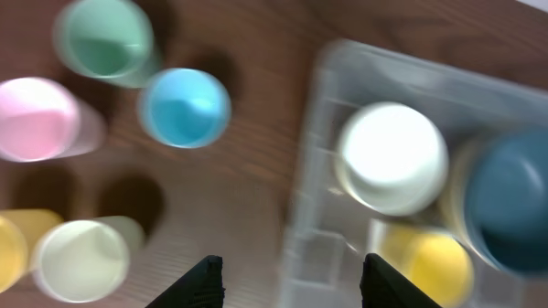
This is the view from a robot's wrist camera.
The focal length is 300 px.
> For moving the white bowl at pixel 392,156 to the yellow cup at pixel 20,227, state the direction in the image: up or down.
down
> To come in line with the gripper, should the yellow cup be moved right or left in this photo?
right
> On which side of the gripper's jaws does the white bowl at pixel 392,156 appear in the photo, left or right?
right
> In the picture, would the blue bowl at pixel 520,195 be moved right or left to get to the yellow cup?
left
